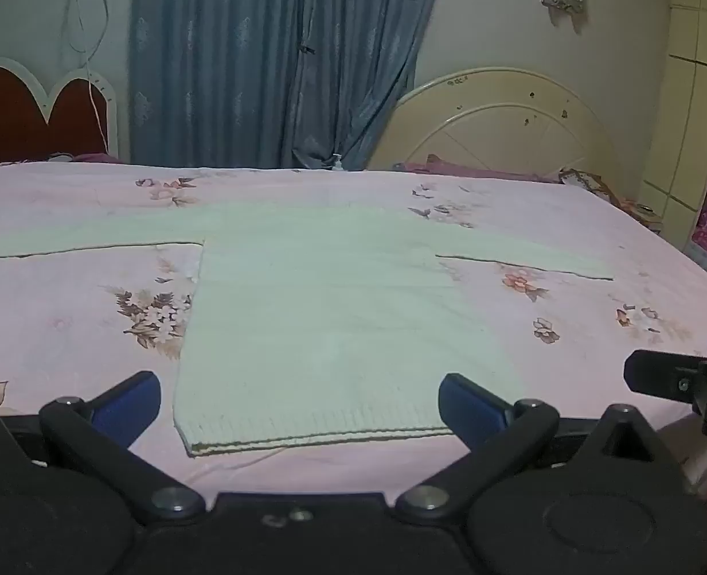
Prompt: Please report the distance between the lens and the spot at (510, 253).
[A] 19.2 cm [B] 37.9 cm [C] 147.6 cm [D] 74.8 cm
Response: [D]

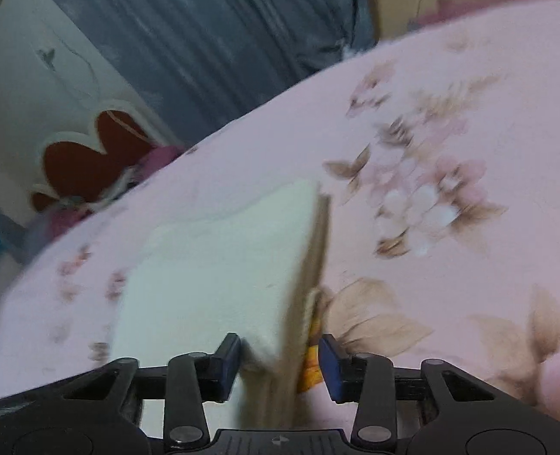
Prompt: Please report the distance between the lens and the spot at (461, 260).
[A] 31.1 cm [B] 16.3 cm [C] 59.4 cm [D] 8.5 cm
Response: [B]

